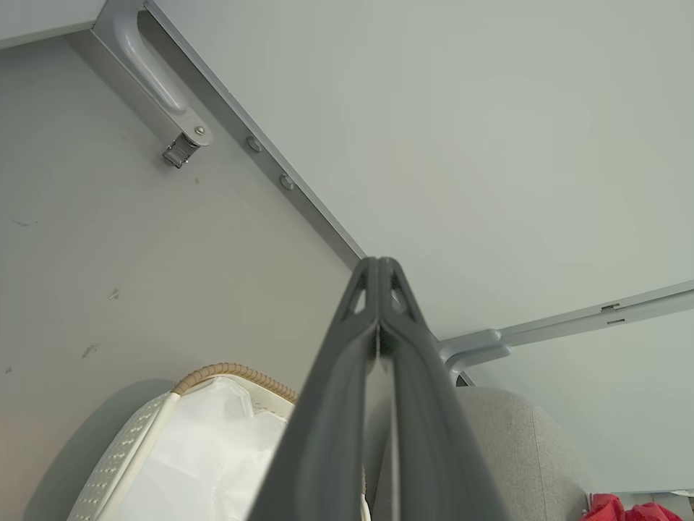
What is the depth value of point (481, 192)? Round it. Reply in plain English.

I'd say 0.67 metres.

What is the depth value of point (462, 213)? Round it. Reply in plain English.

I'd say 0.71 metres.

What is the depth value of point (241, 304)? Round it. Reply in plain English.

I'd say 0.64 metres.

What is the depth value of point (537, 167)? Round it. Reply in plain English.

I'd say 0.62 metres.

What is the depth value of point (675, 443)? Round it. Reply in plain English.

I'd say 0.96 metres.

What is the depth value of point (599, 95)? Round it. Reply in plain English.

I'd say 0.52 metres.

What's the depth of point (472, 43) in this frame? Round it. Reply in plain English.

It's roughly 0.53 metres from the lens.

